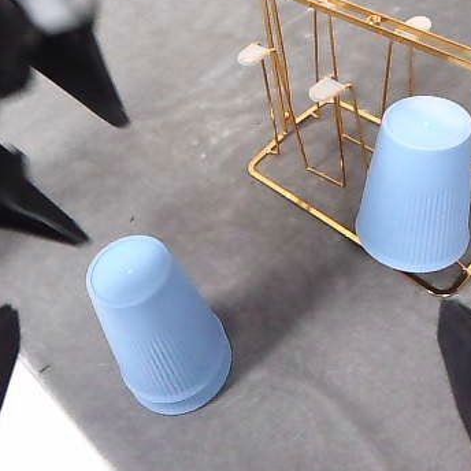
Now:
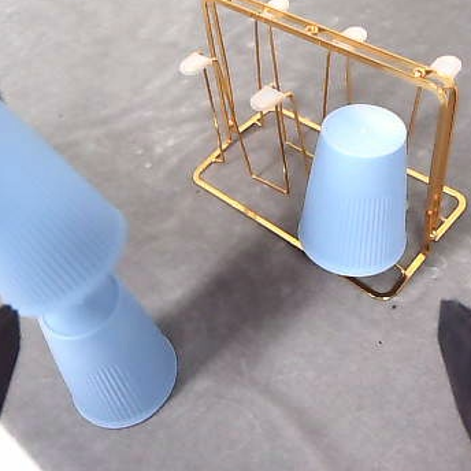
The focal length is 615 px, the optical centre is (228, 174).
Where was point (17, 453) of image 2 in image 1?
[75, 434]
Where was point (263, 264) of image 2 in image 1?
[318, 257]
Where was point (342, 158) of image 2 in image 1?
[404, 151]
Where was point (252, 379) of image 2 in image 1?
[307, 372]
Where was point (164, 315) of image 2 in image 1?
[219, 304]
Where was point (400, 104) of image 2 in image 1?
[465, 96]
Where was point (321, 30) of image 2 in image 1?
[383, 20]
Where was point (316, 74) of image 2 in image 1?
[376, 65]
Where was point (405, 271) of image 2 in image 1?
[467, 269]
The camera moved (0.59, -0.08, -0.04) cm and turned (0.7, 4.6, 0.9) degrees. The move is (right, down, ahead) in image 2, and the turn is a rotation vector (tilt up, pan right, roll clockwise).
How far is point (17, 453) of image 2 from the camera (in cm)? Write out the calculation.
In image 1: (75, 434)
Lens distortion: small
With the camera's turn undone = (75, 434) rotated by (-0.7, -4.6, -0.9) degrees = (25, 452)
Shift in x = 25 - 17 = 8 px, too small to triangulate
Depth by eye: about 45.3 cm
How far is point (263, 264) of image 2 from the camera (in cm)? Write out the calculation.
In image 1: (318, 257)
Lens distortion: small
With the camera's turn undone = (318, 257) rotated by (-0.7, -4.6, -0.9) degrees = (269, 263)
Shift in x = 269 - 263 = 6 px, too small to triangulate
Depth by eye: about 52.8 cm
